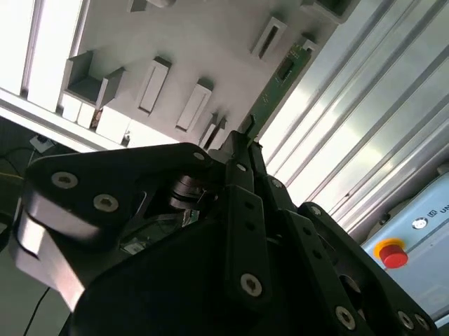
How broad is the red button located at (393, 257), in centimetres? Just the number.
2.7
